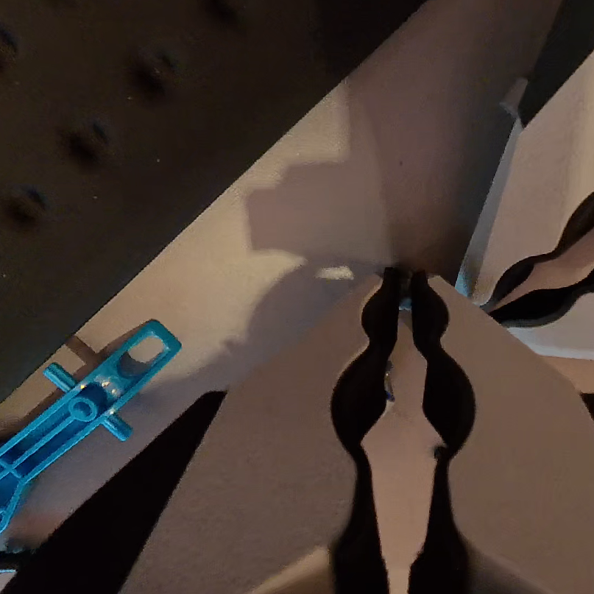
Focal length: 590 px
Quick one: depth of the surface at (133, 392)? I need it in centimeters. Tell me briefly.
=> Estimated at 17.2 cm.
What's the range from the camera to the surface at (263, 75)? I need it in centimeters. Tell me briefly.
=> It's 13.8 cm away.
The surface at (372, 88) or the surface at (445, 575), farther from camera? Tell me briefly.
=> The surface at (445, 575), by depth.
What is the Euclidean distance between the surface at (372, 88) and the surface at (263, 75)? I need it in centimeters. Tell me briefly.
=> That's roughly 3.0 cm.
In the actual world, the surface at (133, 392) is how far from the surface at (445, 575)? I need it in centimeters. Tell me briefly.
=> Straight line: 11.7 cm.
